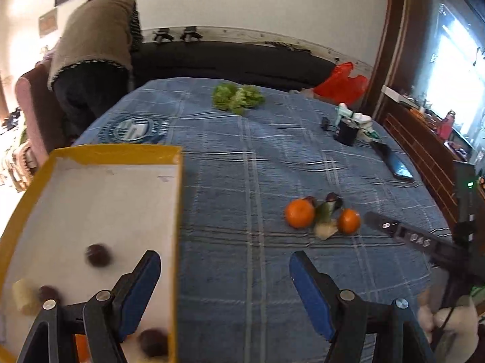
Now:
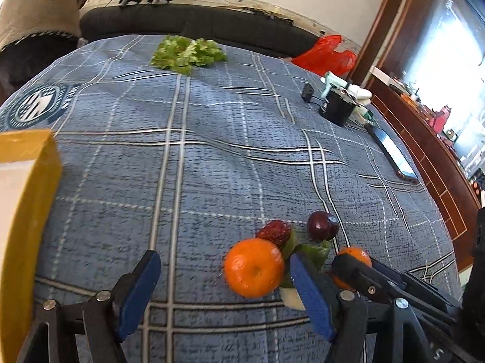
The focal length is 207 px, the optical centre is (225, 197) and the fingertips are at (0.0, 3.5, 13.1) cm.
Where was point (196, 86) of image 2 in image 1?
[252, 125]
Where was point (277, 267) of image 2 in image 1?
[310, 210]
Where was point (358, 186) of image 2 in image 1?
[357, 181]
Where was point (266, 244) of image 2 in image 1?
[305, 202]
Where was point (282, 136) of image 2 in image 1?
[308, 155]
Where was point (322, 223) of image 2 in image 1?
[333, 198]
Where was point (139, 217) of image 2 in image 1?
[239, 196]
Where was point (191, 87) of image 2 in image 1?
[250, 126]
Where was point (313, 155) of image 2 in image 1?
[328, 165]
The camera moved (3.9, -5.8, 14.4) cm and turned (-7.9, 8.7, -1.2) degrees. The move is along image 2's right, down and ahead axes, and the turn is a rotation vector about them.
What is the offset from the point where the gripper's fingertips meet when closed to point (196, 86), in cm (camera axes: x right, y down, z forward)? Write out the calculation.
In image 1: (252, 125)
Lens distortion: too large to triangulate
Estimated depth ≈ 24.8 cm
Right of the camera ≈ -4.0 cm
Down from the camera ≈ -15.0 cm
From the fingertips = (right, down, depth) - fingertips = (-4.0, -15.0, 24.8) - (0.0, 3.5, 13.1) = (-4.0, -18.5, 11.7) cm
Between the fingers? no
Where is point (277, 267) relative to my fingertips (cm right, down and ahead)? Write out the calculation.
In image 1: (310, 210)
Lens distortion: small
With the camera's turn undone = (310, 210) rotated by (7.9, -8.7, 1.2) degrees = (275, 183)
Shift in y = 183 - 267 = -84 px
Pixels from centre = 183 - 197 = -14 px
Depth = (focal length · move down - pixels from centre · move ahead) / shift = (207 · (-5.8) - (-14) · 14.4) / (-84) = (-1200.6 - (-201.6)) / (-84) = -999 / (-84) = 11.9 cm
Right of the camera ≈ 3.1 cm
Down from the camera ≈ 4.3 cm
From the fingertips = (right, down, depth) - fingertips = (3.1, 4.3, 11.9) - (0.0, 3.5, 13.1) = (3.1, 0.8, -1.2) cm
Between the fingers? maybe
